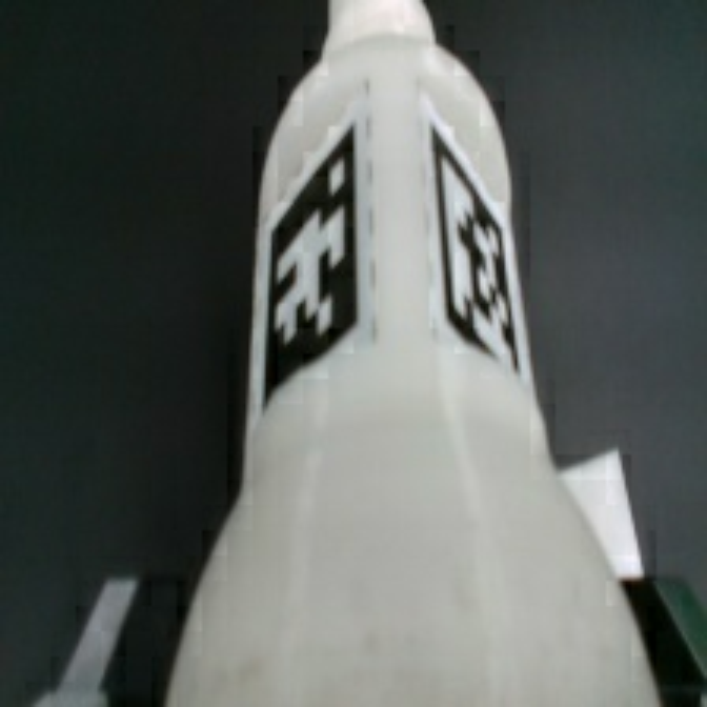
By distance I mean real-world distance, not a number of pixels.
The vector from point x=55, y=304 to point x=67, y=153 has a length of 2.9 cm.
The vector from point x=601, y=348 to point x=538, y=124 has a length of 5.0 cm.
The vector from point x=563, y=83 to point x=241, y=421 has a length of 13.3 cm.
